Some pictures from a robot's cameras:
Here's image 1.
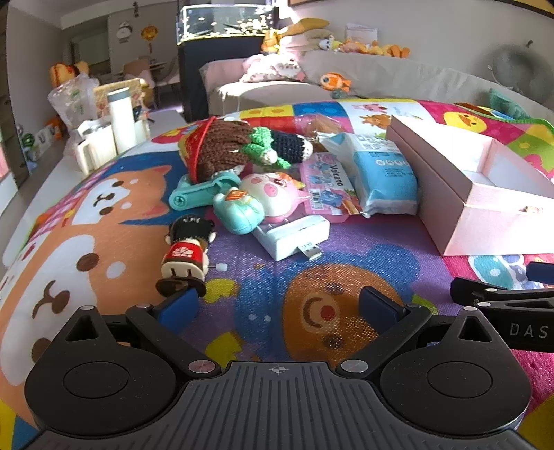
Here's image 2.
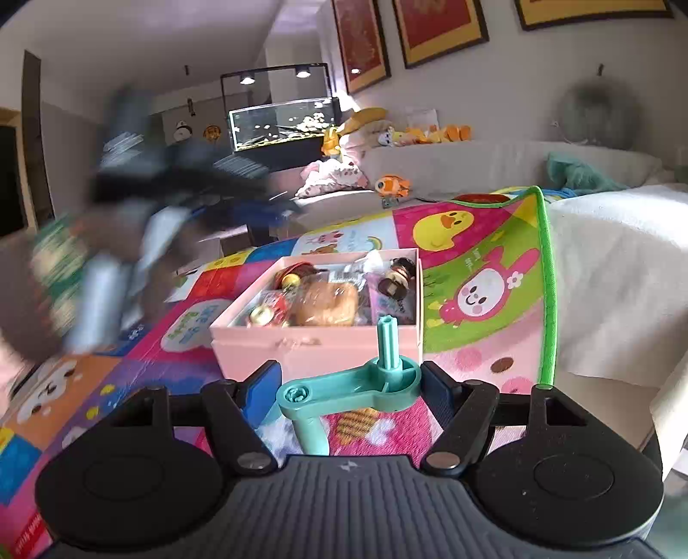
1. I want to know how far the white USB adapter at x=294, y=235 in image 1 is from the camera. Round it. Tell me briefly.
I'd estimate 0.18 m.
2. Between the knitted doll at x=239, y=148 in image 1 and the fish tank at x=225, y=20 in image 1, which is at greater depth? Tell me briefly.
It's the fish tank.
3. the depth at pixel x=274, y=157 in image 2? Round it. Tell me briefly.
The depth is 2.31 m.
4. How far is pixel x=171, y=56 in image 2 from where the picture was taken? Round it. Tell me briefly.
Roughly 2.94 m from the viewpoint.
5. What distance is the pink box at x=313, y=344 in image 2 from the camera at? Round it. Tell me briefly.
0.26 m or so.
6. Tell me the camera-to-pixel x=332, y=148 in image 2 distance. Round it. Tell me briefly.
2.29 m, roughly.
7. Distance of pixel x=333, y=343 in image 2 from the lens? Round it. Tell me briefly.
Pixel x=333, y=343 in image 2 sits about 0.26 m away.
